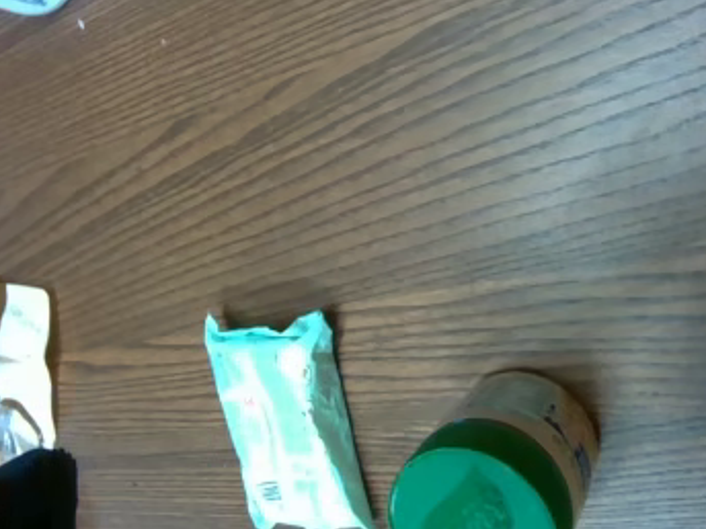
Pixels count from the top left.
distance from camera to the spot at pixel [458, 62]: 29 cm
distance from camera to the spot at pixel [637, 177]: 26 cm
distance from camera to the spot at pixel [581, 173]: 28 cm
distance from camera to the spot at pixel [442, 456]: 24 cm
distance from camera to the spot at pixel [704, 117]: 25 cm
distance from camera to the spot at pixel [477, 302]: 31 cm
